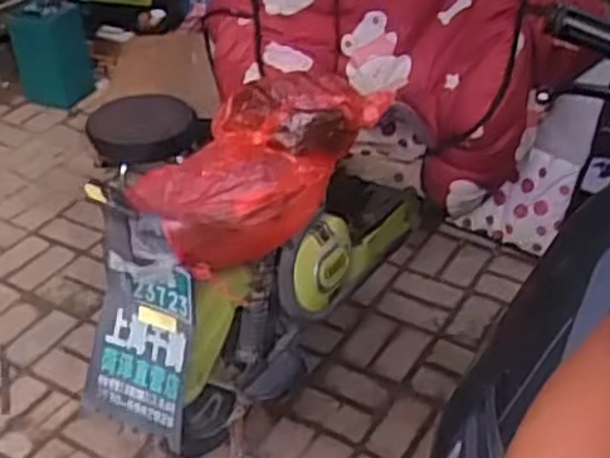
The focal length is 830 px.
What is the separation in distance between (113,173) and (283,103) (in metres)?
1.174

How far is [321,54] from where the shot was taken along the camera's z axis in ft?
5.989

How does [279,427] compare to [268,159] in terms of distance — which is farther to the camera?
[279,427]

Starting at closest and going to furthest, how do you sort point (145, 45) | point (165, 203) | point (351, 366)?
point (165, 203) < point (351, 366) < point (145, 45)

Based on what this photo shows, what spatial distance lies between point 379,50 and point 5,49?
4.997 feet

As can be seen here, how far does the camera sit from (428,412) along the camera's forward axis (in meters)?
1.771

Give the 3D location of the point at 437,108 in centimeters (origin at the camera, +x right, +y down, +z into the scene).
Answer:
(28.6, -26.0, 177.7)

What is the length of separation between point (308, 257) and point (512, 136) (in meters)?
0.555

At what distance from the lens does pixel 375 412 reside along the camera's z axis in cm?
178.7

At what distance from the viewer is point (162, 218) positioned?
4.270 feet

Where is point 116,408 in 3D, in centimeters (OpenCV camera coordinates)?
(-32.3, 30.7, 143.2)

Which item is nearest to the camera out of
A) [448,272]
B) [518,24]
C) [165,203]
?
[165,203]

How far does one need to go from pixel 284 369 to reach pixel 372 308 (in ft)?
1.599

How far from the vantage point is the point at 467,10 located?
167.7 cm

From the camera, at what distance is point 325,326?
6.286ft

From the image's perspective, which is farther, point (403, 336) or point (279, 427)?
point (403, 336)

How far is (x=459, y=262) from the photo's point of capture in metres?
2.199

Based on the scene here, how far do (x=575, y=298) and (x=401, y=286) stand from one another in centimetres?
110.9

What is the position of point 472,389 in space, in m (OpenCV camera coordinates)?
(0.204, 0.196, 0.999)

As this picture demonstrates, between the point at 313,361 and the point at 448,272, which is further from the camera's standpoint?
the point at 448,272

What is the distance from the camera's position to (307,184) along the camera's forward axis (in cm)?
146.4

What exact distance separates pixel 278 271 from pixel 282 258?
0.082 feet

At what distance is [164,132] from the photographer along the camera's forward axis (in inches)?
94.38
